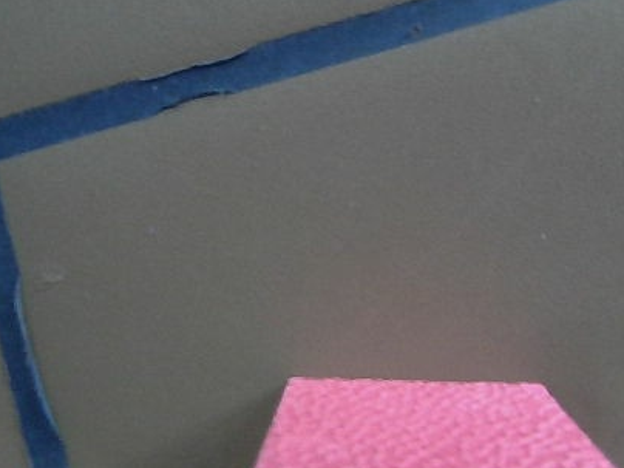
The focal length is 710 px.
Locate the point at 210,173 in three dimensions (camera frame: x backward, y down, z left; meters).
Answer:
(-0.176, -0.015, 0.025)

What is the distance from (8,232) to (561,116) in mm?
139

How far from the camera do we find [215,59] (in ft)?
0.570

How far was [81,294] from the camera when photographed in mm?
181

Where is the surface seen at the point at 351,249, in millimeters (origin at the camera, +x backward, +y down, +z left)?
(-174, 4, -10)

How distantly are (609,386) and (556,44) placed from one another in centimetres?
8.3

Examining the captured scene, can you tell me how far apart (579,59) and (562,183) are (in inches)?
1.17

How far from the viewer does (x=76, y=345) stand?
0.182 metres

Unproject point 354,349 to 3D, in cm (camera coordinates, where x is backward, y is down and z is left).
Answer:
(-17.6, 2.8, -1.0)

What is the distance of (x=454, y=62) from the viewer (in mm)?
169

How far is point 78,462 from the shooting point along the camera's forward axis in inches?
7.23

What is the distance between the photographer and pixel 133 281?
0.588 feet

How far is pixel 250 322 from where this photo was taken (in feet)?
0.583

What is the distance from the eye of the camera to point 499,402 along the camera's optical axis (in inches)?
6.23

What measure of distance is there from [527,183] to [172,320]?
93mm

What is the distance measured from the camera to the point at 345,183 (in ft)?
0.569

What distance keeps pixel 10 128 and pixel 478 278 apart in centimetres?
12.1

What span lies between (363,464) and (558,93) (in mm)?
99
